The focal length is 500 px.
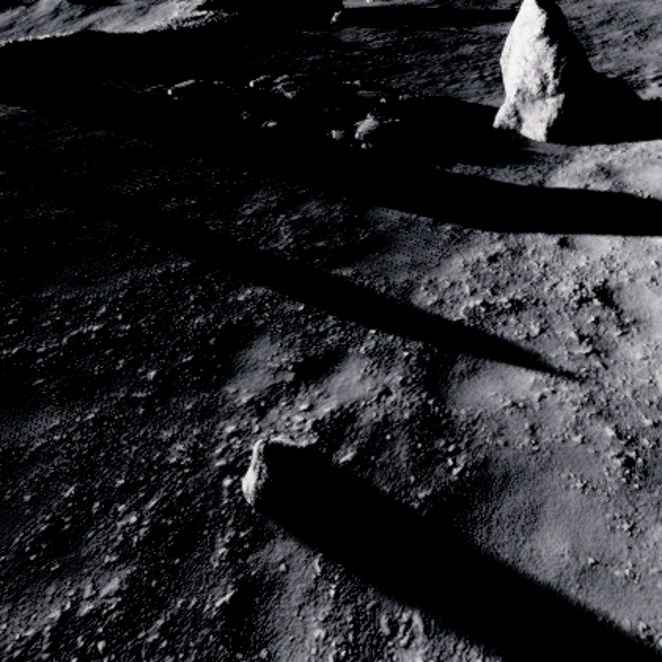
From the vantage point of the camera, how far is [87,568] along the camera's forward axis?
3314mm

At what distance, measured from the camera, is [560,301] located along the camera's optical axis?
581 centimetres

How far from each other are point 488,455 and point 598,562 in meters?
0.97

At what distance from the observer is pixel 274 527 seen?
358cm

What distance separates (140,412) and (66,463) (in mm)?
703

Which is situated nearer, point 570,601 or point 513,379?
point 570,601

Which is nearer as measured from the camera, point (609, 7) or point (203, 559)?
point (203, 559)

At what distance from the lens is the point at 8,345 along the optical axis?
4997 millimetres

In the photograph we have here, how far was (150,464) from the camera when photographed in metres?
3.99

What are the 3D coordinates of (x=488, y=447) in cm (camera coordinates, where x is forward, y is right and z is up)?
(410, 123, -91)

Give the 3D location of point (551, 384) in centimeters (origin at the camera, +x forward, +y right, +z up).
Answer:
(465, 196, -47)

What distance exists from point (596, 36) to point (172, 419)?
75.0ft

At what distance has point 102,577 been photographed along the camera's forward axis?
3.27m

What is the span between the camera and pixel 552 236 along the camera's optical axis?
7036mm

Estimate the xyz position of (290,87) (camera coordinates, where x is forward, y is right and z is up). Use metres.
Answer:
(13.20, -1.13, 6.58)

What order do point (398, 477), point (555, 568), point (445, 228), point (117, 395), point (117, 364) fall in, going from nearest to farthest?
point (555, 568) → point (398, 477) → point (117, 395) → point (117, 364) → point (445, 228)

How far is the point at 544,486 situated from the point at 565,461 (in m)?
0.32

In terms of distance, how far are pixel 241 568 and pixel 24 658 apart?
4.25 ft

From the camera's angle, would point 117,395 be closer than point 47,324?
Yes

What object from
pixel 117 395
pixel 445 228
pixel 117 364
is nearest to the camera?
pixel 117 395

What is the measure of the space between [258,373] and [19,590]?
247cm

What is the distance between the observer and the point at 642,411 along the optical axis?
4357 mm

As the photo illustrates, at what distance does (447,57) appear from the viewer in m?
17.9
